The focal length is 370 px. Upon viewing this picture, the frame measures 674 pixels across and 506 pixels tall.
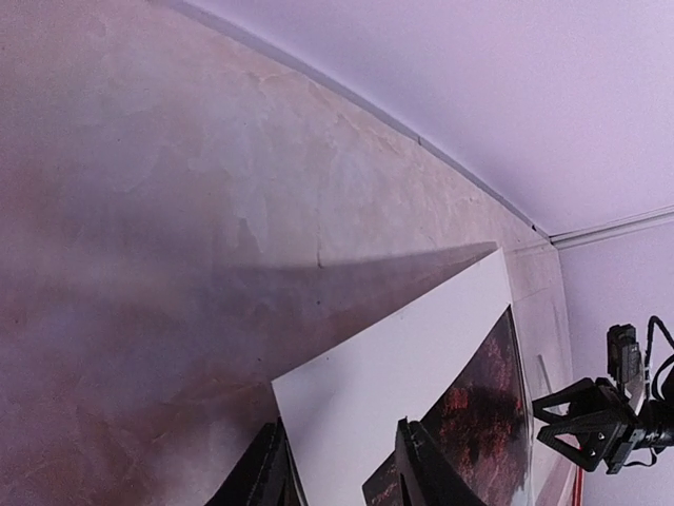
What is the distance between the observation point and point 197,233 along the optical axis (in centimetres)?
11.2

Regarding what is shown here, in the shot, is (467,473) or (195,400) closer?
(195,400)

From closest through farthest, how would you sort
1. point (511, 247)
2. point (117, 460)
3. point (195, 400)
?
1. point (117, 460)
2. point (195, 400)
3. point (511, 247)

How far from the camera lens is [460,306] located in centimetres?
24.4

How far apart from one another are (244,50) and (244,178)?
0.063m

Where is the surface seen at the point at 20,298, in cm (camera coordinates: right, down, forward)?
(-7.8, 1.1, 6.7)

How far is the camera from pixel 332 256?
0.157 m

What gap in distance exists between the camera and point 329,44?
0.182m

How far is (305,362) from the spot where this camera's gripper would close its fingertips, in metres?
0.043

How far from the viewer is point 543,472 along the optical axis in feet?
1.221

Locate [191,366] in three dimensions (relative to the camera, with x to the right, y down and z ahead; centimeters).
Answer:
(-4.3, 3.3, 10.0)

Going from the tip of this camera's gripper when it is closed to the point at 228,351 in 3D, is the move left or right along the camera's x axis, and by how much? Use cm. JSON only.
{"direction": "left", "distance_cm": 3.6}

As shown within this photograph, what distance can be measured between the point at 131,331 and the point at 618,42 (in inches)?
11.68

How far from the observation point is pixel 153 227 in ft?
0.330

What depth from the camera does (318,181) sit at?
0.526ft

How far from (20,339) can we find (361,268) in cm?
13.7

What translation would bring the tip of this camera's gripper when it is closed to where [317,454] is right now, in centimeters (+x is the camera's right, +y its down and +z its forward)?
(-0.9, 2.3, 3.0)

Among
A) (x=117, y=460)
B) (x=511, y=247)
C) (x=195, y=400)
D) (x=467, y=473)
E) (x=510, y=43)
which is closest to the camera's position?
(x=117, y=460)

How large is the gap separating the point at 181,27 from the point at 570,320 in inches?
34.33

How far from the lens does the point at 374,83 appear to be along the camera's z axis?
0.219 m

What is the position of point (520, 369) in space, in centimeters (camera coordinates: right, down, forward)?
(18.6, 11.8, 33.5)

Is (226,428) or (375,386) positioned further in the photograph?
(375,386)

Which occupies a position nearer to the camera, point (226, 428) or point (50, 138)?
point (50, 138)

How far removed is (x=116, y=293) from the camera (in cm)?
8.8

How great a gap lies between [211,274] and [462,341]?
18.3 centimetres

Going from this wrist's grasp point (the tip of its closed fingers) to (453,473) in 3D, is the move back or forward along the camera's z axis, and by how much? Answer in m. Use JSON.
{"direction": "back", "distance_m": 0.030}

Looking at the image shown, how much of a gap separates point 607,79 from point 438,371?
243 mm
